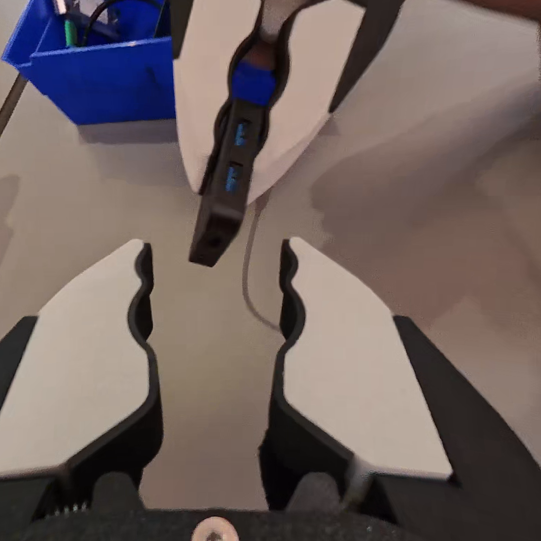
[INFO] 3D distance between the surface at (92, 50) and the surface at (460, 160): 330 millimeters.
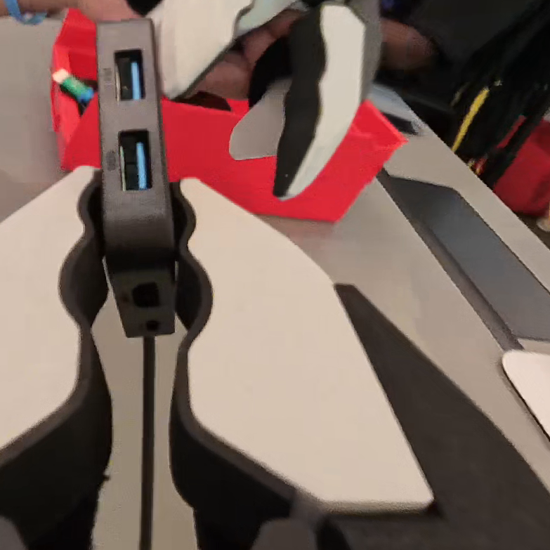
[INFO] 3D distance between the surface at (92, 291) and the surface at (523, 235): 705 millimeters.
